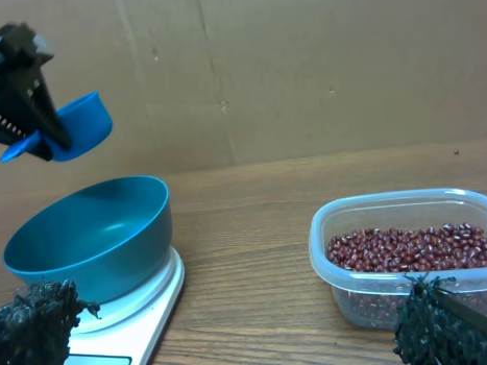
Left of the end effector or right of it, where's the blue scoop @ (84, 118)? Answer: Confirmed: left.
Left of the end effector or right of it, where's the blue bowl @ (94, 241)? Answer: Confirmed: left.
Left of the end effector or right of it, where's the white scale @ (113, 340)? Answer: Confirmed: left.
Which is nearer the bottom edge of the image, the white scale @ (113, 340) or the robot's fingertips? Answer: The white scale @ (113, 340) is nearer the bottom of the image than the robot's fingertips.
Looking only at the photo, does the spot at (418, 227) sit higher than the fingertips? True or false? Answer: True.
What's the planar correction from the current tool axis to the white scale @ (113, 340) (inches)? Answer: Move 4.6in left and 7.4in down.
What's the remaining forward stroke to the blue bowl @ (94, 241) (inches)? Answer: Around 10.4in to go.
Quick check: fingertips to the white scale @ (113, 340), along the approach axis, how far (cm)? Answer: Around 13.9cm forward.
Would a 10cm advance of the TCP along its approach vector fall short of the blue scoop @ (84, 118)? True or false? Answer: True
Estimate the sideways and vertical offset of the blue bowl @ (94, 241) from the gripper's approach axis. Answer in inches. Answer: It's 7.2in left and 6.7in down.
